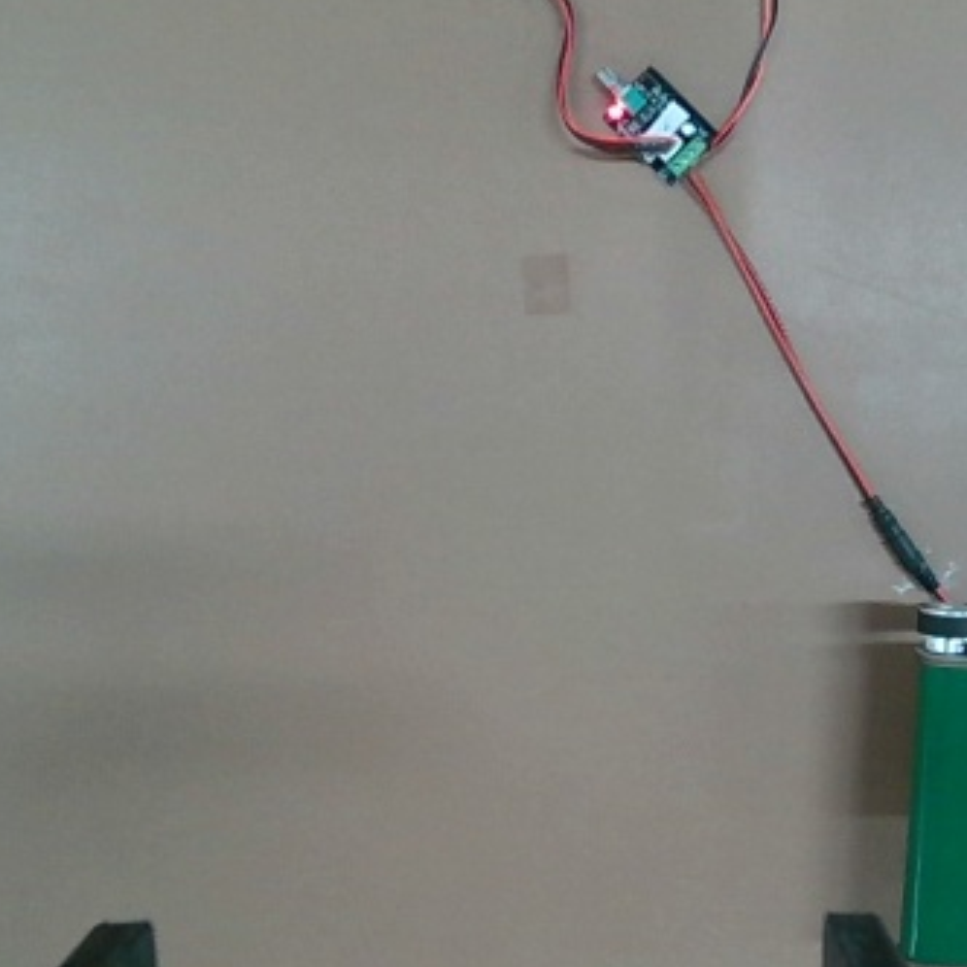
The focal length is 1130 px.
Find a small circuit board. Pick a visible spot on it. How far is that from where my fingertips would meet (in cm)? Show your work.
Where the fingertips would meet: pixel (497, 943), depth ~ 16.4 cm
Small circuit board: pixel (648, 109), depth ~ 55.6 cm
Forward = object depth - fingertip depth = 55.6 - 16.4 = 39.2 cm
Right of the fingertips ~ 4.9 cm
Down from the fingertips ~ -26.3 cm
Total distance = sqrt(forward**2 + right**2 + down**2) = sqrt(39.2**2 + 4.9**2 + (-26.3)**2) = 47.5 cm
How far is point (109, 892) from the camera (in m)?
0.602
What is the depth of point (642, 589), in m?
0.594
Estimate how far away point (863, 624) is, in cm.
60.0
